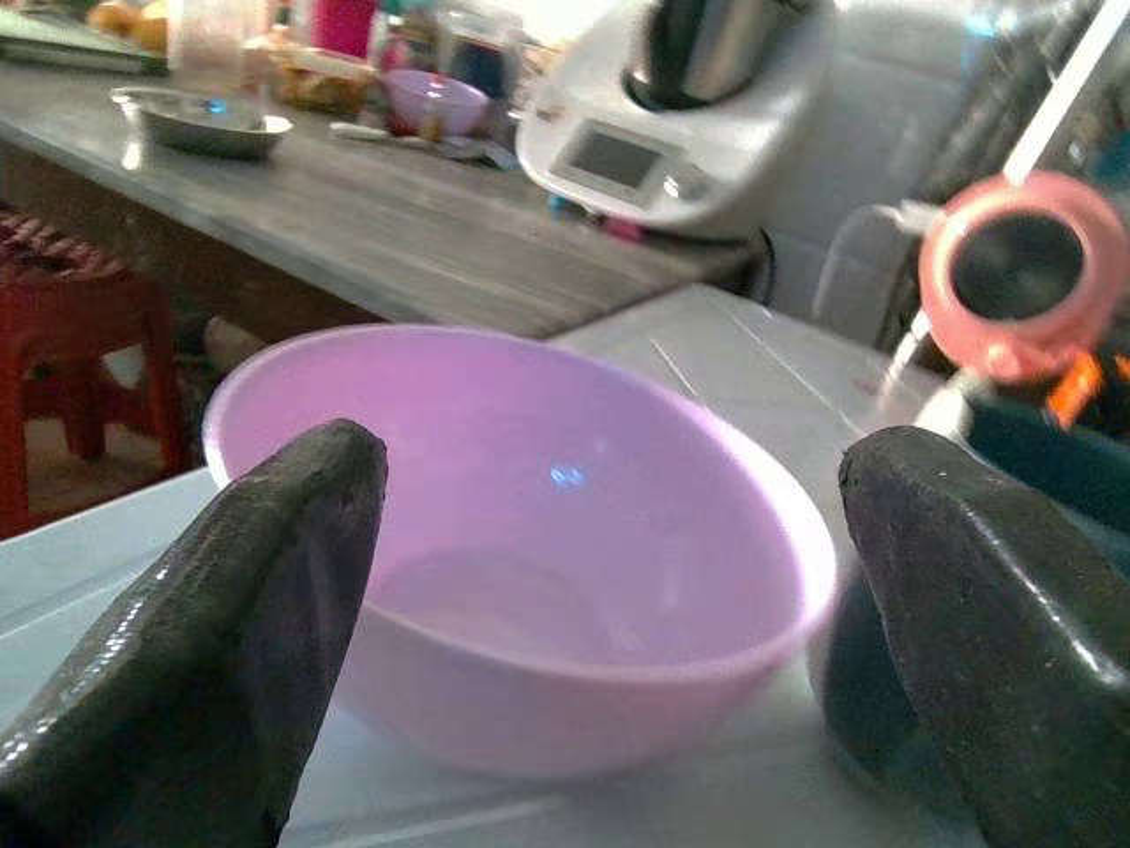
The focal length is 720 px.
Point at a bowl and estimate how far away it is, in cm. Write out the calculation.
Location: (417, 92)
Endpoints: (390, 100), (487, 104)
Span in pixels = √((487 − 390)² + (104 − 100)²) = 97 px
Real span ≈ 13.0 cm
Distance = focal length × real span ÷ span in pixels = 720 × 13.0 ÷ 97 = 96.5 cm
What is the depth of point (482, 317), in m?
0.42
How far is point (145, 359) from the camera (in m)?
1.02
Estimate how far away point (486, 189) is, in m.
0.77
